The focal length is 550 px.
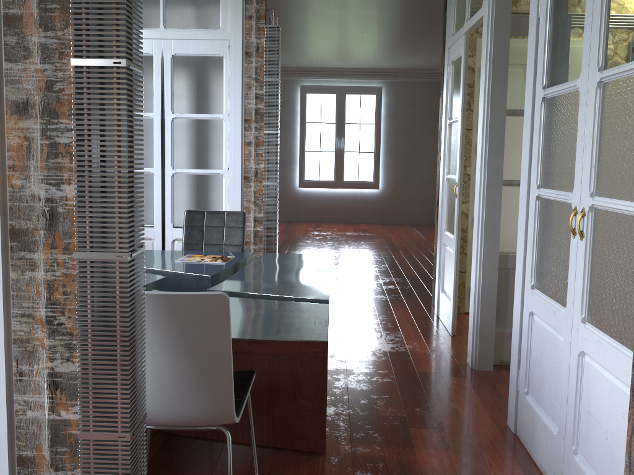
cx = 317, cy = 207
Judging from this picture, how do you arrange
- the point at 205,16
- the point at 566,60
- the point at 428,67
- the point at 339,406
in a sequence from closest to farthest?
the point at 566,60
the point at 339,406
the point at 205,16
the point at 428,67

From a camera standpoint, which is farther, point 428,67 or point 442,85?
point 428,67

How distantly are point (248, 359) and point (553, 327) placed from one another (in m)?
1.29

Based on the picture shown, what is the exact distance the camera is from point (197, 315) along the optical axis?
155 centimetres

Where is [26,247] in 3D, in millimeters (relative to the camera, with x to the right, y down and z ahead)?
(-622, 88, 1176)

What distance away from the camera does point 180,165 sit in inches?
183

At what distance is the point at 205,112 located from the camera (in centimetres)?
461

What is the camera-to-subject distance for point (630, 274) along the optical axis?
1679mm

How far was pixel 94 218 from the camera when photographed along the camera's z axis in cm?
115

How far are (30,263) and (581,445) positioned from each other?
74.8 inches

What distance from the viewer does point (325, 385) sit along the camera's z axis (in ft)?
7.80

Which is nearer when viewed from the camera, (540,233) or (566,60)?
(566,60)

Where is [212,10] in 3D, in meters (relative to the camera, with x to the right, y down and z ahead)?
(-0.86, -1.62, 4.53)

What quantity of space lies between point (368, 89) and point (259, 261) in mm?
7764

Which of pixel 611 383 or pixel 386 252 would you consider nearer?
pixel 611 383

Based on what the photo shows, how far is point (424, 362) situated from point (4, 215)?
9.41 ft

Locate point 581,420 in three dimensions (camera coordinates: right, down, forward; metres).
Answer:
(0.95, 0.77, 1.97)

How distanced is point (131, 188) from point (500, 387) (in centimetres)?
269

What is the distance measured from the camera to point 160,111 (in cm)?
426

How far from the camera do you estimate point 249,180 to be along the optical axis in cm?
429

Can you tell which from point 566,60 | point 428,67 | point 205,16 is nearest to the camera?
point 566,60

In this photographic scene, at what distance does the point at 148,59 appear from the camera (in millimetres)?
4581

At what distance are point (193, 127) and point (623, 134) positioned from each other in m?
3.54
